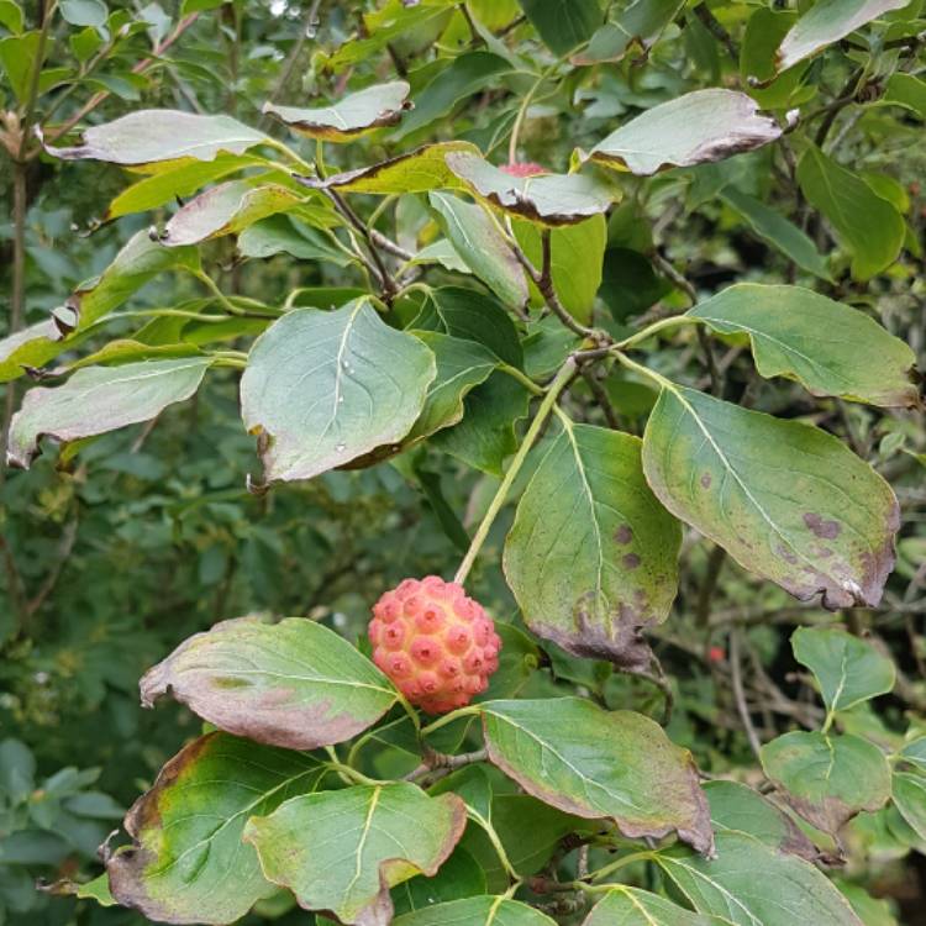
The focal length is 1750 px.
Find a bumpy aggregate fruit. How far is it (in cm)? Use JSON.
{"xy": [433, 643], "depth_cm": 31.8}
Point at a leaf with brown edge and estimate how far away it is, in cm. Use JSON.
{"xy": [774, 496], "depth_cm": 32.9}
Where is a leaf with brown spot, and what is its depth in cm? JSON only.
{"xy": [274, 682], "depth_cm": 30.2}
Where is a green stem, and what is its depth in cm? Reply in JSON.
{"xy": [515, 468], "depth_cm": 33.8}
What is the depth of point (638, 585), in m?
0.330
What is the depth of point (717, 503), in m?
0.328
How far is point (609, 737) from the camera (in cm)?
31.4
